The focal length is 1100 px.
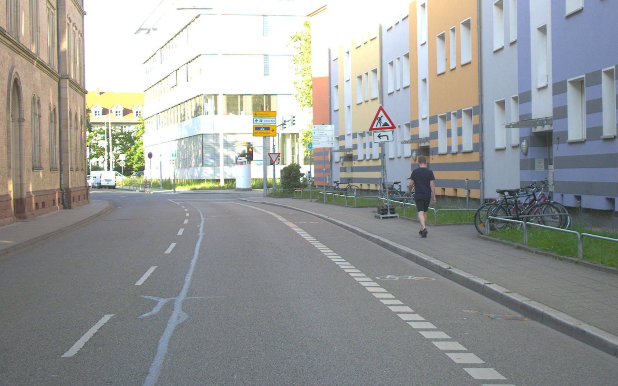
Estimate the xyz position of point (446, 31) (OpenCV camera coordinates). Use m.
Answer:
(4.90, -5.48, 38.57)

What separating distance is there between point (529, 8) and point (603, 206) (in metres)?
7.56

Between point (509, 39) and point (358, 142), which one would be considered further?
point (358, 142)

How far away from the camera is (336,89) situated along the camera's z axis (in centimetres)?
7244

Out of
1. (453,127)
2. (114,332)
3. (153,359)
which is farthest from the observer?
(453,127)

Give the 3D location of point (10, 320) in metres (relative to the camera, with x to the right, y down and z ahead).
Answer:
(-3.33, 1.47, 12.38)

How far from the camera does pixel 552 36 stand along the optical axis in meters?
26.8

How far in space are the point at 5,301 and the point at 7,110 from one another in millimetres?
19543

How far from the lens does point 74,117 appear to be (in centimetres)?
4960

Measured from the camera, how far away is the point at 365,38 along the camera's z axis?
179 feet

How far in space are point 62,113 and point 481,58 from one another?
20.0 m

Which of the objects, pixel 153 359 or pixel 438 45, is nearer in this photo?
pixel 153 359

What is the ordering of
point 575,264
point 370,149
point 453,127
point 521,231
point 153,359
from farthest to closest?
1. point 370,149
2. point 453,127
3. point 521,231
4. point 575,264
5. point 153,359

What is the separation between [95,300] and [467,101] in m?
23.7

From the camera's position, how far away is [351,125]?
58457 mm

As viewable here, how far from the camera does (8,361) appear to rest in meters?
9.55

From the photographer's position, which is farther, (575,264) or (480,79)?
(480,79)

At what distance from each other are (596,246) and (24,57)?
24.4m

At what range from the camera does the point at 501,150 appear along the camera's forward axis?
104 ft

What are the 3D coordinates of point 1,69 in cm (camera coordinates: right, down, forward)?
(-885, -343, 3195)

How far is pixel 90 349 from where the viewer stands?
10.0 meters

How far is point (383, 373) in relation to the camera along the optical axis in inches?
344

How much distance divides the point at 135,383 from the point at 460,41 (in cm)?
2984
